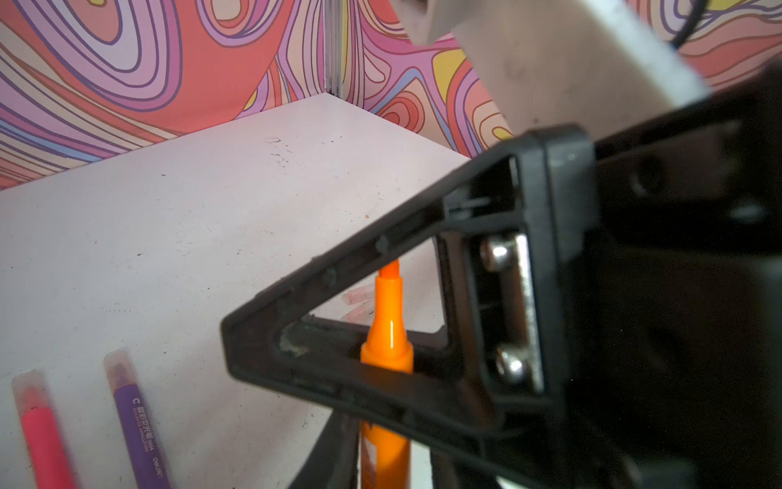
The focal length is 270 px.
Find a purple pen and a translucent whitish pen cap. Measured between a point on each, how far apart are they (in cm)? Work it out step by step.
Purple pen: at (131, 408), depth: about 21.9 cm
Translucent whitish pen cap: at (120, 374), depth: about 23.4 cm
Offset in the image plane: about 3.0 cm
Depth offset = 23.4 - 21.9 = 1.5 cm
Distance = sqrt(offset in the image plane^2 + depth offset^2) = sqrt(3.0^2 + 1.5^2) = 3.4 cm
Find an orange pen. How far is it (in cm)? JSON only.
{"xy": [381, 343], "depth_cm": 7.3}
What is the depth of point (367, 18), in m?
0.672
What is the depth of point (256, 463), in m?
0.215
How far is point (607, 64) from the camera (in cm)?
6.5
